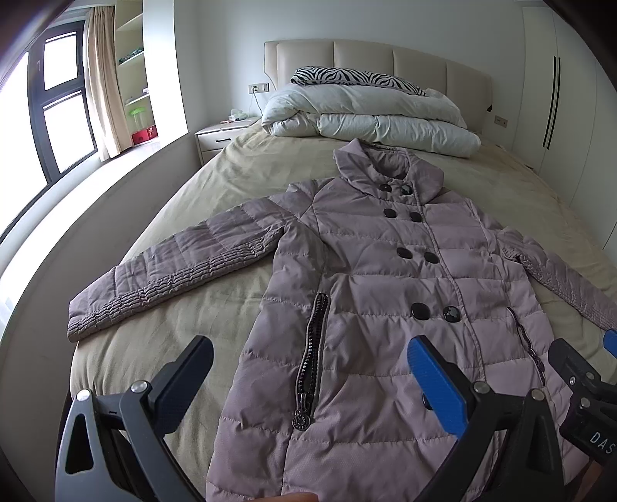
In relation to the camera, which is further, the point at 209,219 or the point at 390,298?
the point at 209,219

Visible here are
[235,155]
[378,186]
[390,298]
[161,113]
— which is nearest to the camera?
[390,298]

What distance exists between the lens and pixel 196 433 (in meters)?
0.178

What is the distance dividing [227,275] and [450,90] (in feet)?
6.610

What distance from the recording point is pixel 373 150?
54.3cm

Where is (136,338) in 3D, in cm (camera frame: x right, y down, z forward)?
(-24.1, 9.8, 25.3)

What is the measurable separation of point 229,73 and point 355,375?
2199 millimetres

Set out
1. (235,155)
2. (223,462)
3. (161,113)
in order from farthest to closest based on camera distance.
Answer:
(161,113) > (235,155) > (223,462)

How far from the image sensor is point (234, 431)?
0.172 metres

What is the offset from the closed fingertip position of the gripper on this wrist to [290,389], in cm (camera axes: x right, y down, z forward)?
(-1.8, 8.2, 7.5)

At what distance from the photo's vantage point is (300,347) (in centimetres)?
23.8

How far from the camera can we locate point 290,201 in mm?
440

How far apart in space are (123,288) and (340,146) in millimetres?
779

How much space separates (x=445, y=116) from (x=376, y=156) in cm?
57.4

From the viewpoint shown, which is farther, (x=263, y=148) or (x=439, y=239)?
(x=263, y=148)

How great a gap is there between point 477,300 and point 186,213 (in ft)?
1.882

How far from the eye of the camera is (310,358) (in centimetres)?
22.6

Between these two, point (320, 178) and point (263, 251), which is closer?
point (263, 251)

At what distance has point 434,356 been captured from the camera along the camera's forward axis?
8.6 centimetres

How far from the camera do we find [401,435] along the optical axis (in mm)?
167

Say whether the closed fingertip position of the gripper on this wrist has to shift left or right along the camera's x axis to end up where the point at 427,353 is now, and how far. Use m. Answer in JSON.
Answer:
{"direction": "right", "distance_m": 0.053}

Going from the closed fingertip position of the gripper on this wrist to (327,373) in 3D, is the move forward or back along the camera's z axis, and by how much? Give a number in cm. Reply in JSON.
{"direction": "forward", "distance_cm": 8.2}

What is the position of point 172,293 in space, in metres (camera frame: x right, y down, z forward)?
(-0.199, 0.037, 0.301)

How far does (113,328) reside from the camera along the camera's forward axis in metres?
0.259

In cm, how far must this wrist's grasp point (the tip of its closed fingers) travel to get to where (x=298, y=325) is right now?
12.8

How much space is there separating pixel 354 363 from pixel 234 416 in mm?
131

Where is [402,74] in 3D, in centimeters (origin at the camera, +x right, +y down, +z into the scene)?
(67.7, -140.9, 119.3)
